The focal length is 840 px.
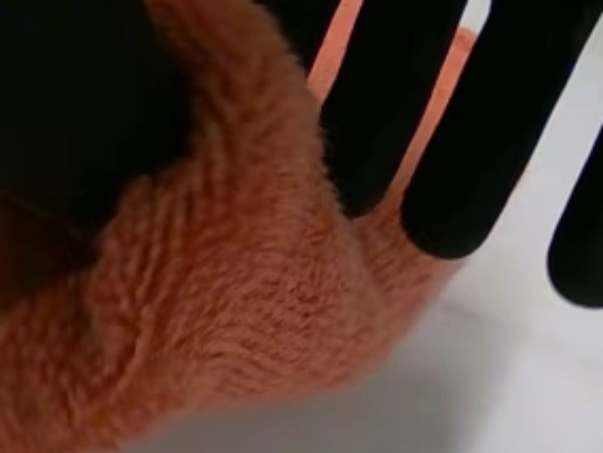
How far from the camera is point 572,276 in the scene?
0.12 metres

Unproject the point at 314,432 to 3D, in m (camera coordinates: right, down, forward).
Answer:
(0.003, 0.042, 0.166)

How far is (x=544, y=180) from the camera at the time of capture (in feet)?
1.00

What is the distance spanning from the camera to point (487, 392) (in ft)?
0.65

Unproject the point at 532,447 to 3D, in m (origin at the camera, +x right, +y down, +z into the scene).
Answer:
(0.055, 0.053, 0.193)

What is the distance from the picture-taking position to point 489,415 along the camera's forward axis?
19.4 centimetres

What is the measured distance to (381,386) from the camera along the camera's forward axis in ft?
0.60

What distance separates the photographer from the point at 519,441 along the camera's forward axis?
0.630 ft

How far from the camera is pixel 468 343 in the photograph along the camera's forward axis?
20.9cm

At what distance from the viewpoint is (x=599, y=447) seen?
0.20 meters

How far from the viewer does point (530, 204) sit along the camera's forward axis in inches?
11.13
